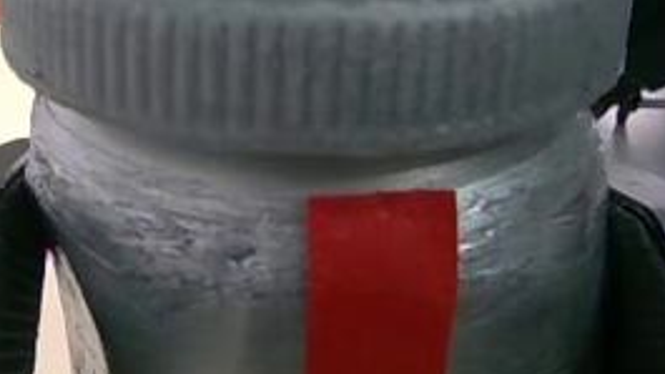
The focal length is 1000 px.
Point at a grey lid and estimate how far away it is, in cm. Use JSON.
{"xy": [412, 18], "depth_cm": 6.2}
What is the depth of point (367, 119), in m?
0.063
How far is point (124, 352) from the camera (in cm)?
7.7
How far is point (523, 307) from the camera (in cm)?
7.2
